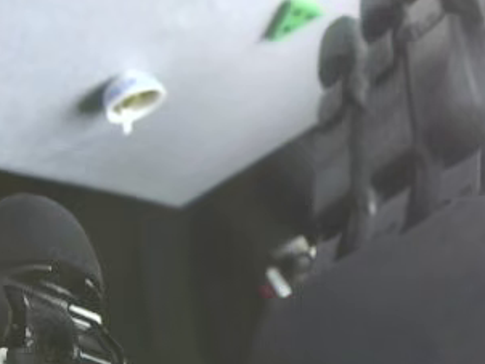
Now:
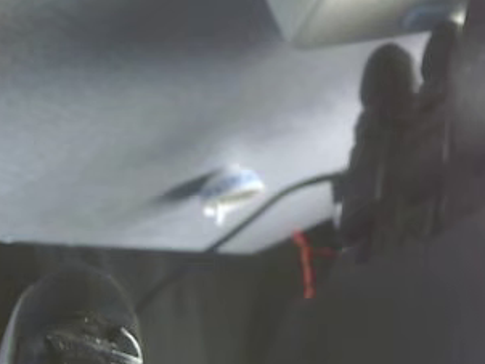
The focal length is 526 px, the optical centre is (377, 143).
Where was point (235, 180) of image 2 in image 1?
[134, 81]
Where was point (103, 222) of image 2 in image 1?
[13, 135]
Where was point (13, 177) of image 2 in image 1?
out of view
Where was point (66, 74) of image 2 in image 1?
out of view
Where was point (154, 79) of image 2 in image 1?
out of view
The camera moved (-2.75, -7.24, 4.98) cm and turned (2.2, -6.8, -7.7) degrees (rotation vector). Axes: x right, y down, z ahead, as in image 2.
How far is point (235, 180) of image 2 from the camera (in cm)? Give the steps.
Same point in image 1: (134, 81)
Lens distortion: small
With the camera's turn undone = (134, 81) rotated by (-2.2, 6.8, 7.7) degrees = (215, 77)
Disparity in y = 77 - 180 = -103 px
Pixels from centre = 77 - 143 = -66 px
Depth = (focal length * move down - pixels from centre * move ahead) / disparity = (526 * (-7.24) - (-66) * 4.98) / (-103) = (-3808.24 - (-328.68)) / (-103) = -3479.56 / (-103) = 33.8 cm
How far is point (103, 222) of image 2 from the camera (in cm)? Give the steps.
Same point in image 1: (13, 135)
Lens distortion: small
With the camera's turn undone = (13, 135) rotated by (-2.2, 6.8, 7.7) degrees = (102, 114)
Disparity in y = 114 - 222 = -108 px
Pixels from centre = 114 - 143 = -29 px
Depth = (focal length * move down - pixels from centre * move ahead) / disparity = (526 * (-7.24) - (-29) * 4.98) / (-108) = (-3808.24 - (-144.42)) / (-108) = -3663.82 / (-108) = 33.9 cm
